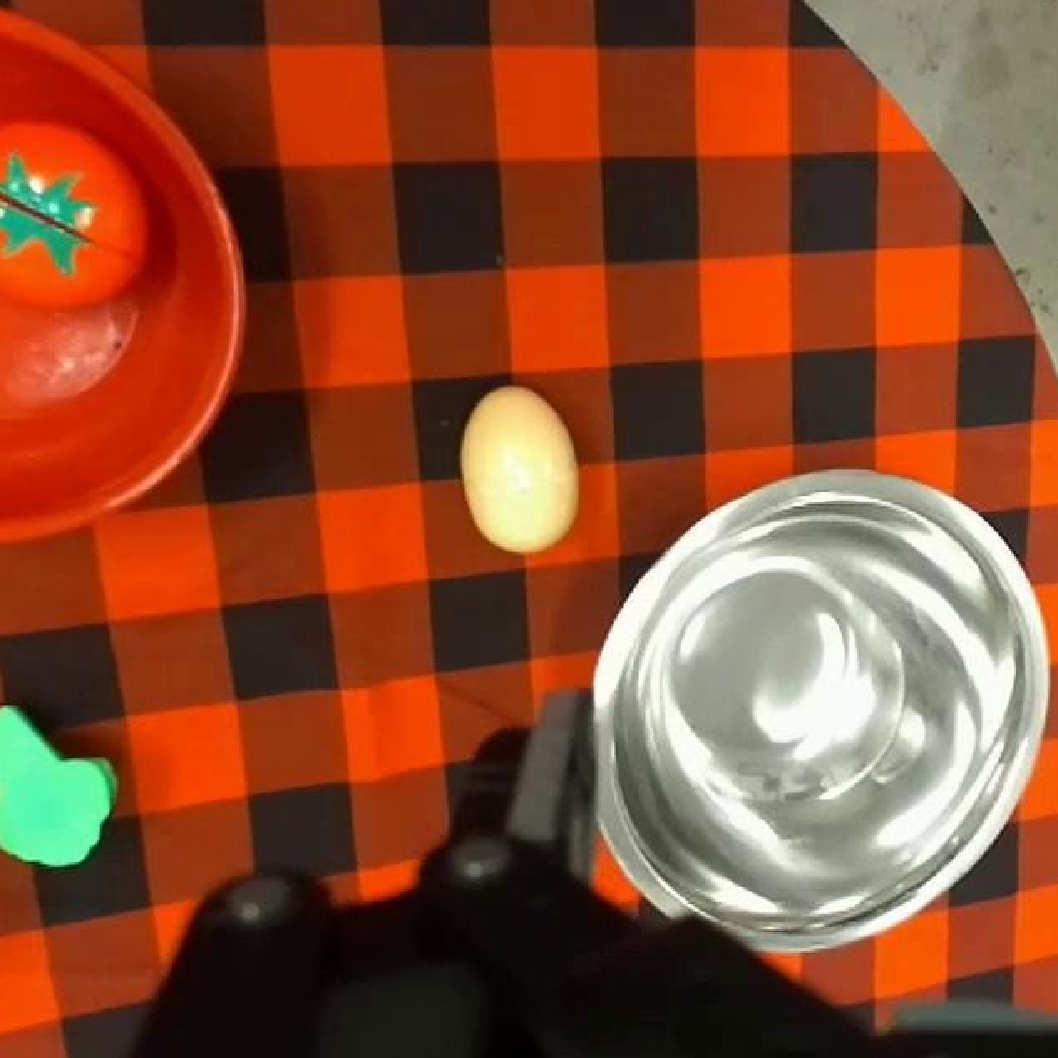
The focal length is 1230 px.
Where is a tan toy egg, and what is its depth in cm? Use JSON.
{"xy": [519, 449], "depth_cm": 46.5}
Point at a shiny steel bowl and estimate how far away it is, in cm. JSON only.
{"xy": [824, 675], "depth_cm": 56.5}
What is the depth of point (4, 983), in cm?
48.8
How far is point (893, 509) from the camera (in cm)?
49.8
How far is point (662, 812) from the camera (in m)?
0.53
